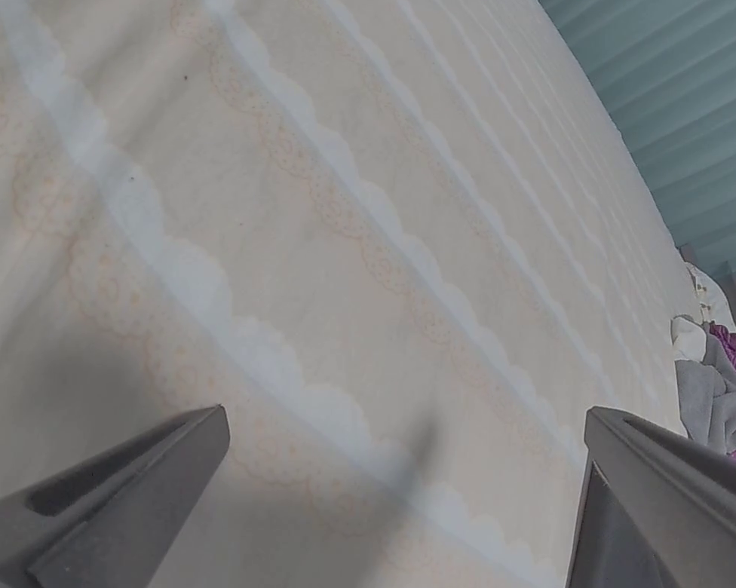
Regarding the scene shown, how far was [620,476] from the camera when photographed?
0.245ft

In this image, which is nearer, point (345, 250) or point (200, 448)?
point (200, 448)

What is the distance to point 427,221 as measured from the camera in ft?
0.583

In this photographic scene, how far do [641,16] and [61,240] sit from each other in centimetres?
166.3

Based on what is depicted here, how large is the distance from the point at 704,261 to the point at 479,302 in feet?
6.407

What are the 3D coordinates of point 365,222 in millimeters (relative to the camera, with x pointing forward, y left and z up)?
(151, 1, 28)

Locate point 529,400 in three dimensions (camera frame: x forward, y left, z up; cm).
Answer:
(19.2, -8.2, -5.7)

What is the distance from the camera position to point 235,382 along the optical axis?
0.103 meters

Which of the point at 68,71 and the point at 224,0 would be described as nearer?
the point at 68,71

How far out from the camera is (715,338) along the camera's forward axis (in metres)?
0.547

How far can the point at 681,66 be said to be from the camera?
1.001m

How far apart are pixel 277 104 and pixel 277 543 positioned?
14.3 centimetres

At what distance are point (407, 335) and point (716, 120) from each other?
1711 mm

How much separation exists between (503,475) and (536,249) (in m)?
0.154

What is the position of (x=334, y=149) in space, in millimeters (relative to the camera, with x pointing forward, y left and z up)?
(150, 14, 57)

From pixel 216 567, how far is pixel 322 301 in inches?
3.20

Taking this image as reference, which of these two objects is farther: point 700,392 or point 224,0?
point 700,392

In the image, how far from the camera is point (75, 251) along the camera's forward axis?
0.271ft

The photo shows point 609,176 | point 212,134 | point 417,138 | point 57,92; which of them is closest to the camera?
point 57,92

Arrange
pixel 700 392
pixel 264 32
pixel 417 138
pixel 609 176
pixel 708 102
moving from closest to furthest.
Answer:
1. pixel 264 32
2. pixel 417 138
3. pixel 700 392
4. pixel 609 176
5. pixel 708 102

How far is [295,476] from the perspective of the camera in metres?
0.106

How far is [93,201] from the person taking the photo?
0.087 meters

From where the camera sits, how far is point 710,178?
1.193 m
